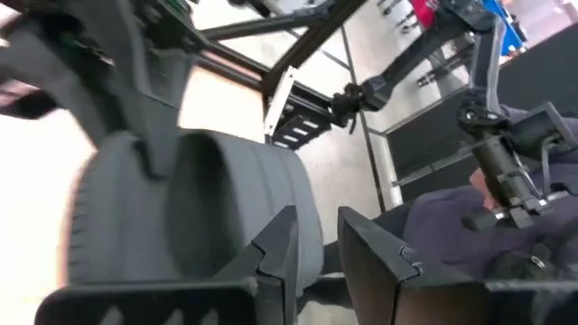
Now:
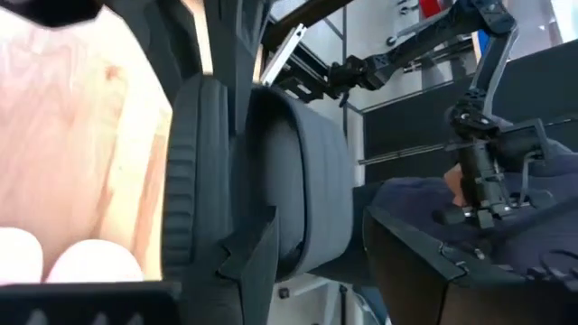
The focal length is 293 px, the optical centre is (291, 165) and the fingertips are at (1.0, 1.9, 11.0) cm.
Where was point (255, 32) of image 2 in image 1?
[175, 86]
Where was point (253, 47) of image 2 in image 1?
[174, 98]
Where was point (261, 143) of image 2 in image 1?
[216, 182]
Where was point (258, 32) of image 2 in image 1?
[181, 86]
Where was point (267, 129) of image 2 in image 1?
[217, 168]
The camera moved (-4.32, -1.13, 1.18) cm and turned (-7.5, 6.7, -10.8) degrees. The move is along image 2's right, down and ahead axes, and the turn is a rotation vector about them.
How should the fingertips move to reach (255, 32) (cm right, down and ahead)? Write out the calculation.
Match in image 1: (175, 86)
Lens distortion: small
Without the rotation = (175, 86) rotated by (7.5, -6.7, 10.8) degrees = (149, 11)
Disparity in x = 149 - 255 = -106 px
Pixels from centre = 149 - 291 = -142 px
Depth = (focal length × move right - pixels from centre × move ahead) / disparity = (293 × (-4.32) - (-142) × 1.18) / (-106) = (-1265.76 - (-167.56)) / (-106) = -1098.2 / (-106) = 10.4 cm
Right of the camera = (x - centre x) × depth / focal length = (255 - 291) × 10.4 / 293 = -1.3 cm
Down from the camera = (y - centre y) × depth / focal length = (32 - 165) × 10.4 / 293 = -4.7 cm
Offset = (right, down, depth) - fingertips = (-1.3, -4.7, 10.4) - (1.0, 1.9, 11.0) = (-2.3, -6.6, -0.6) cm
If I closed now, would that point be between the fingertips? no
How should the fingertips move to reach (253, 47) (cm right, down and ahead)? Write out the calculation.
Match in image 1: (174, 98)
Lens distortion: small
Without the rotation = (174, 98) rotated by (7.5, -6.7, 10.8) degrees = (146, 25)
Disparity in x = 146 - 253 = -107 px
Pixels from centre = 146 - 291 = -145 px
Depth = (focal length × move right - pixels from centre × move ahead) / disparity = (293 × (-4.32) - (-145) × 1.18) / (-107) = (-1265.76 - (-171.1)) / (-107) = -1094.66 / (-107) = 10.2 cm
Right of the camera = (x - centre x) × depth / focal length = (253 - 291) × 10.2 / 293 = -1.3 cm
Down from the camera = (y - centre y) × depth / focal length = (47 - 165) × 10.2 / 293 = -4.1 cm
Offset = (right, down, depth) - fingertips = (-1.3, -4.1, 10.2) - (1.0, 1.9, 11.0) = (-2.3, -6.0, -0.8) cm
If I closed now, would that point be between the fingertips? no
